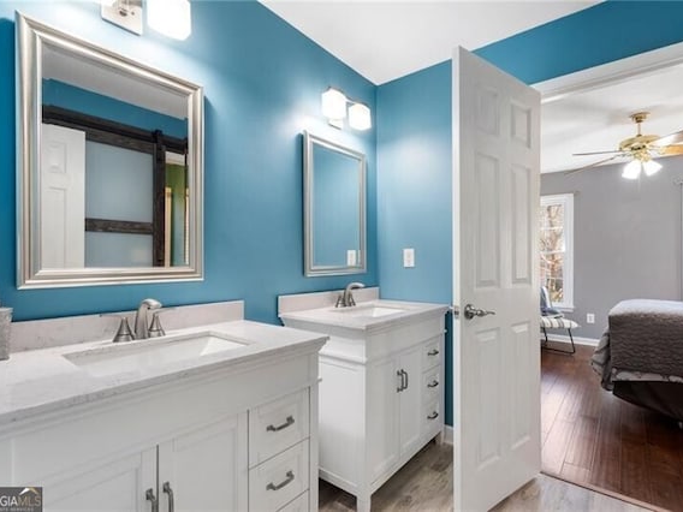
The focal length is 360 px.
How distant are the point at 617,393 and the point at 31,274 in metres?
3.38

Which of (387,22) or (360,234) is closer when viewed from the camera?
(387,22)

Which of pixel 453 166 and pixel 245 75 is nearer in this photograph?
pixel 453 166

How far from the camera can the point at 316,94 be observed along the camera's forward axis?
2.18 meters

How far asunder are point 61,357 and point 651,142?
13.2 ft

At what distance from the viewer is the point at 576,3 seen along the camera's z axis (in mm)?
1768

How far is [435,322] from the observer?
2179 millimetres

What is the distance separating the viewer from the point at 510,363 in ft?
5.69

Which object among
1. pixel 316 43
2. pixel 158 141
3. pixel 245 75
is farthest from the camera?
pixel 316 43

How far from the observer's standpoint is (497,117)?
5.44ft

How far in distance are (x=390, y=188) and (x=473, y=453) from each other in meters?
1.69

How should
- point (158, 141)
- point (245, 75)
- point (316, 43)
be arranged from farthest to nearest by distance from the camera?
1. point (316, 43)
2. point (245, 75)
3. point (158, 141)

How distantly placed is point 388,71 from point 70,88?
6.06ft

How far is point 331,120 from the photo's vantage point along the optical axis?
2224 millimetres

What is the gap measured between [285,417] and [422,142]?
1.89 m

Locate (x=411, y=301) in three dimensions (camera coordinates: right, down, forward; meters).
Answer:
(0.48, 0.31, 2.45)

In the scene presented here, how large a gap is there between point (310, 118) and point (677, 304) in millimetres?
3309

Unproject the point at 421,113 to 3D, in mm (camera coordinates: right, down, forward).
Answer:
(537, -951, 2414)

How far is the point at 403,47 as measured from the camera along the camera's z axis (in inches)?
86.3

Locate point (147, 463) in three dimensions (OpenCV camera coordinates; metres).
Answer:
(-0.47, 0.51, 0.91)

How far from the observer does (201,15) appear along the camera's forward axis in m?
1.62

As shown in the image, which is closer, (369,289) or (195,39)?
(195,39)

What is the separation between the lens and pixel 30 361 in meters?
1.04
